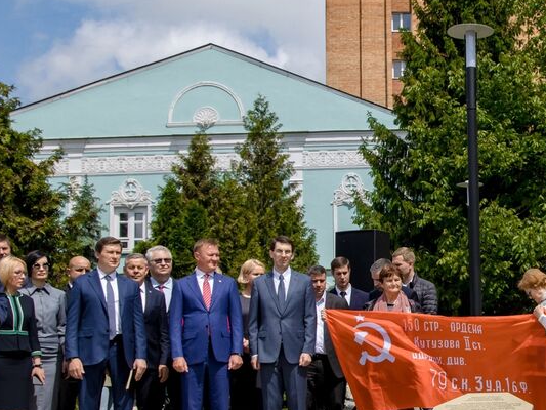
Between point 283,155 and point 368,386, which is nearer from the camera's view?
point 368,386

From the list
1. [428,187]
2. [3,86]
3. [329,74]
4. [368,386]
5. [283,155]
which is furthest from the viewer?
[329,74]

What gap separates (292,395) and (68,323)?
252 centimetres

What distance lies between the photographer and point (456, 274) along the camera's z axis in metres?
28.3

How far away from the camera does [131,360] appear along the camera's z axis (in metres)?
11.3

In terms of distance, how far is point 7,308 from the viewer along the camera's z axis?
10.4 m

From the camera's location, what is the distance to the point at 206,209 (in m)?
39.2

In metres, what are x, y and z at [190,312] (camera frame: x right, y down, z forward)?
(-0.86, 1.14, 11.12)

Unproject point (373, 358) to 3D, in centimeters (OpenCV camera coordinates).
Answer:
(108, 164, 1098)

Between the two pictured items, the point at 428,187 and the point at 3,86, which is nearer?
the point at 3,86

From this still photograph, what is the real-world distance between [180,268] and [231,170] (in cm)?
766

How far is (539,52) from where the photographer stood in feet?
110

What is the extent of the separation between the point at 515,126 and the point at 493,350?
2049 cm

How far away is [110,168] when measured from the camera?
48.9 meters

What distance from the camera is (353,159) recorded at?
47.4m

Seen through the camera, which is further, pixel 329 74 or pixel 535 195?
pixel 329 74

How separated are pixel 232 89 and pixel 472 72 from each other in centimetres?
3406

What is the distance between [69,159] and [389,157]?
71.9ft

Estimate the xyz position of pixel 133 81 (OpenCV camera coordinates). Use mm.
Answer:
(-6449, -5795, 49761)

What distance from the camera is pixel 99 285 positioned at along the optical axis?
11.5 meters

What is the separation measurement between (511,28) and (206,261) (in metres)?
23.8

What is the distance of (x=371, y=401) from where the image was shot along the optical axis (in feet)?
35.8

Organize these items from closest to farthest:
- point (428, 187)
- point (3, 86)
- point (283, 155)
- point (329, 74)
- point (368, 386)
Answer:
1. point (368, 386)
2. point (3, 86)
3. point (428, 187)
4. point (283, 155)
5. point (329, 74)
